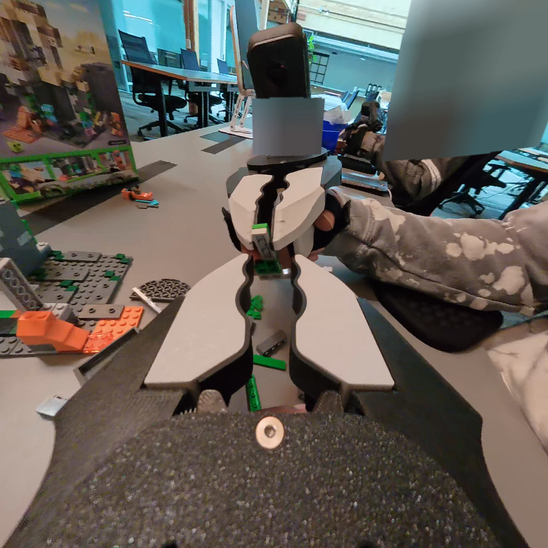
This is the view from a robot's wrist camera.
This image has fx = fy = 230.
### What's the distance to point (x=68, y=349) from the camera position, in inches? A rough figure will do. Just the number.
7

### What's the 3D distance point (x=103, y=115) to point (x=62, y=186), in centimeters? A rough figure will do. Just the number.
13

